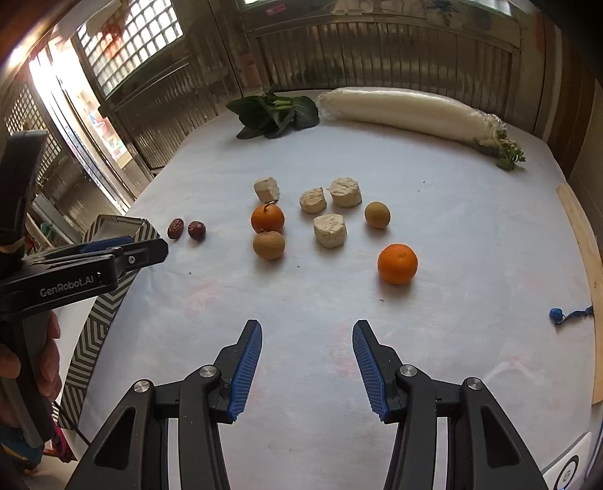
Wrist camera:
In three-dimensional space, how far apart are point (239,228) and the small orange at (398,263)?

16.8cm.

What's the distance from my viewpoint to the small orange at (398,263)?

16.2cm.

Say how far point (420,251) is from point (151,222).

36.4cm.

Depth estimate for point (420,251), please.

18.7cm.

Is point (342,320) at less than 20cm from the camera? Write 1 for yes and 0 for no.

1

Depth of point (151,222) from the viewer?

30.2cm.

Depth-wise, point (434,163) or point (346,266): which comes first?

Point (346,266).

